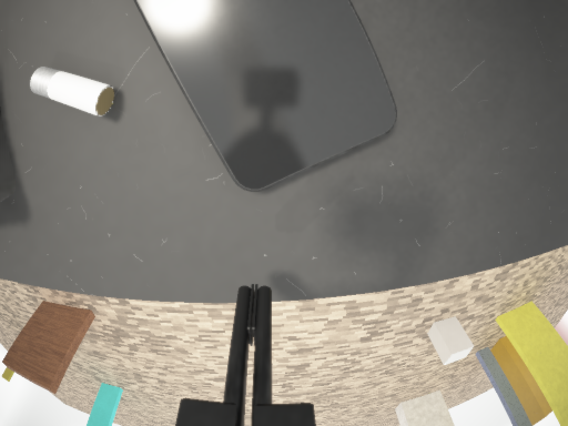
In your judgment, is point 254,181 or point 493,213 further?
point 493,213

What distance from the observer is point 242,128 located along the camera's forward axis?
0.093 meters

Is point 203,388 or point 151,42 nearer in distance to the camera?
point 151,42

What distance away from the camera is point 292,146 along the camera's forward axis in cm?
9.8

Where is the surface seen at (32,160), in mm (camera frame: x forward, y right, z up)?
(96, -149, 31)

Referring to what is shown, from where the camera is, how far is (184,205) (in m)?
0.116

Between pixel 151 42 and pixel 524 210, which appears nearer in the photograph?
pixel 151 42

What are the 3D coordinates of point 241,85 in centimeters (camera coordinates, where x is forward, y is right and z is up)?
(8.6, -1.6, 4.7)

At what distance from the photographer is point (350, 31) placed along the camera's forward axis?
77 mm

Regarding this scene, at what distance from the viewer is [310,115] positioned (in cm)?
9.2

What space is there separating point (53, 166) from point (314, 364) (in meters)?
1.762

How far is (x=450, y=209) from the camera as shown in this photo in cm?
12.4

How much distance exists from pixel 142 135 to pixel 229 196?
0.164ft

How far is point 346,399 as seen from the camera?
6.121 ft

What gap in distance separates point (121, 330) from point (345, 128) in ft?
5.882

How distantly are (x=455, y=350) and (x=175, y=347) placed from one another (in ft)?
5.741

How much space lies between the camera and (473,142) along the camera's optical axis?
0.106 meters
